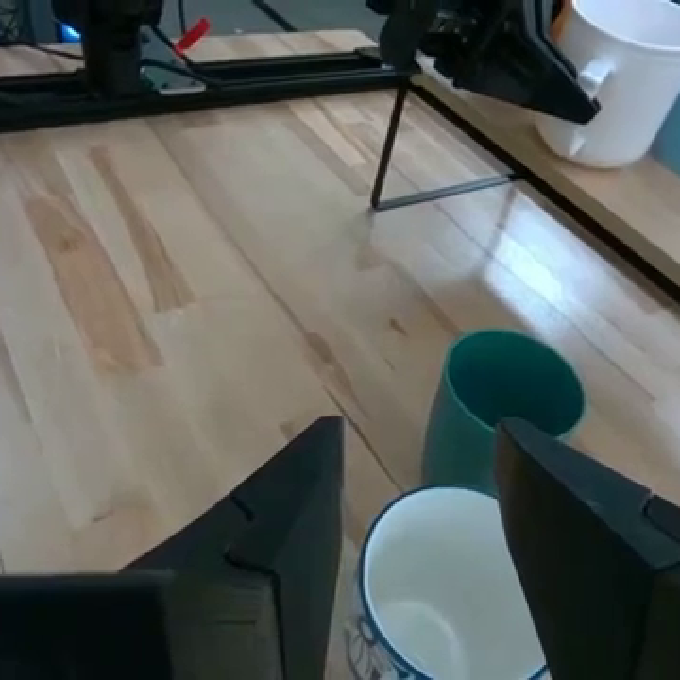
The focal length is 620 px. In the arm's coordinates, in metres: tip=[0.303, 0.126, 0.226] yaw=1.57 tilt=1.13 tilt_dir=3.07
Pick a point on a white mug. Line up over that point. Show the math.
White mug: at (650, 46)
Going straight down, the gripper lands: below the picture
Error right in the picture ≈ 0.153 m
Error up in the picture ≈ 0.307 m
Picture right, in the arm's axes = (cos(yaw), sin(yaw)) = (cos(1.57), sin(1.57)) = (0.001, 1.000)
Picture up, in the arm's axes = (-sin(yaw), cos(yaw)) = (-1.000, 0.001)
Move = error right × picture right + error up × picture up = 0.153 × (0.001, 1.000) + 0.307 × (-1.000, 0.001) = (-0.307, 0.153) m
Target = tip + move = (0.303, 0.126) + (-0.307, 0.153) = (-0.004, 0.279) m
Distance to move = √((-0.307)² + 0.153²) = 0.343 m
Lined up before the move (within 0.02 m)? 0.343 ≥ 0.02, so no
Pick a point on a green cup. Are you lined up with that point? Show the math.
Green cup: at (507, 378)
Going straight down, the gripper lands: below the picture
Error right in the picture ≈ 0.093 m
Error up in the picture ≈ 0.175 m
Picture right, in the arm's axes = (cos(yaw), sin(yaw)) = (cos(1.57), sin(1.57)) = (0.001, 1.000)
Picture up, in the arm's axes = (-sin(yaw), cos(yaw)) = (-1.000, 0.001)
Move = error right × picture right + error up × picture up = 0.093 × (0.001, 1.000) + 0.175 × (-1.000, 0.001) = (-0.175, 0.093) m
Target = tip + move = (0.303, 0.126) + (-0.175, 0.093) = (0.128, 0.219) m
Distance to move = √((-0.175)² + 0.093²) = 0.198 m
Lined up (within 0.02 m)? 0.198 ≥ 0.02, so no
